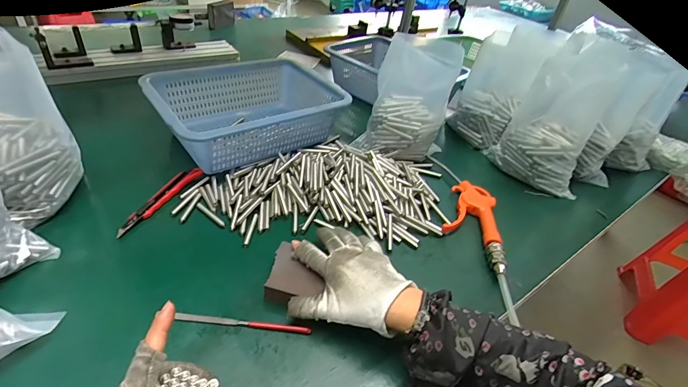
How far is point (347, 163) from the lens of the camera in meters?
0.591

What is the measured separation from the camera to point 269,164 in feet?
1.954

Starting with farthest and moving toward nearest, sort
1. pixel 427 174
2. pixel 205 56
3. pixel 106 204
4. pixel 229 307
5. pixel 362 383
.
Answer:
pixel 205 56 → pixel 106 204 → pixel 427 174 → pixel 229 307 → pixel 362 383

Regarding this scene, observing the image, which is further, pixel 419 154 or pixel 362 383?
pixel 419 154

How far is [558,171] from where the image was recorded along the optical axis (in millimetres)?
649

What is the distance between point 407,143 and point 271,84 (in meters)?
0.333

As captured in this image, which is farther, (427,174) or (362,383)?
(427,174)

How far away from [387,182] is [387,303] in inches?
10.33

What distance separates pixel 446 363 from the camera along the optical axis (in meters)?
0.311

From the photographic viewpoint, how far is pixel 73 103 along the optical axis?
779 millimetres

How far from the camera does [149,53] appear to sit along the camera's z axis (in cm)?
89.5

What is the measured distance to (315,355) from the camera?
363 mm

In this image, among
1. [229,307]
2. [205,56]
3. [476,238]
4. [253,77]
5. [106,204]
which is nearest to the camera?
[229,307]

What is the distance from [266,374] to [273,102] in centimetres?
57.7

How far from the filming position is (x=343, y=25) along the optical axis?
1434 mm

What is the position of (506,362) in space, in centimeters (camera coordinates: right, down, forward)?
(14.0, 14.5, 30.7)

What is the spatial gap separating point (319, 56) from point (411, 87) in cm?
50.7

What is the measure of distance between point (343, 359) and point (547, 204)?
1.682 ft

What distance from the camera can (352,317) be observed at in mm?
353

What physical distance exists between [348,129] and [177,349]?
58.9 centimetres

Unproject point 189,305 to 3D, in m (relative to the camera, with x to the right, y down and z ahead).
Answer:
(-0.168, 0.122, 0.390)

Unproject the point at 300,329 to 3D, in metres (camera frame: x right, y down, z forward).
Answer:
(-0.046, 0.143, 0.375)

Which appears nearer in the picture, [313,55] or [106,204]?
[106,204]
